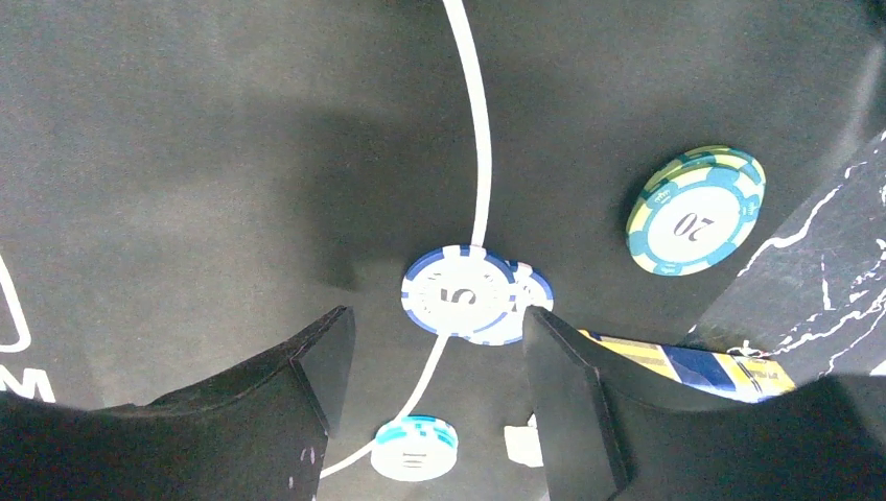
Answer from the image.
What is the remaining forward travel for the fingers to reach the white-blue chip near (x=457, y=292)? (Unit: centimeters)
0.9cm

